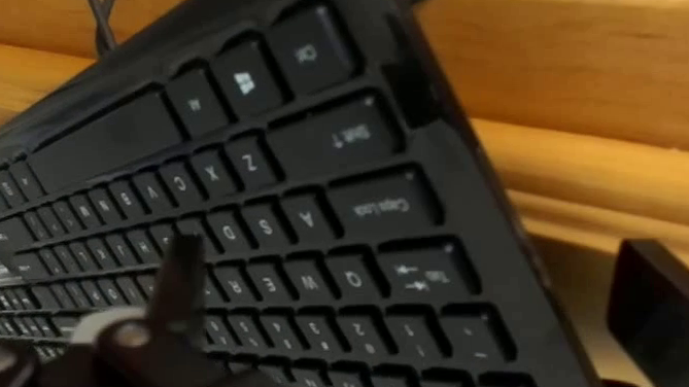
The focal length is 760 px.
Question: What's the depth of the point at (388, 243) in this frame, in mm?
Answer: 178 mm

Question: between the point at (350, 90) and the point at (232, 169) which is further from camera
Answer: The point at (232, 169)

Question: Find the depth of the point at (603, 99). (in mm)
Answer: 216 mm

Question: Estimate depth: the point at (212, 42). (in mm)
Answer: 173 mm

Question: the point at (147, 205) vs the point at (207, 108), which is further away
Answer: The point at (147, 205)

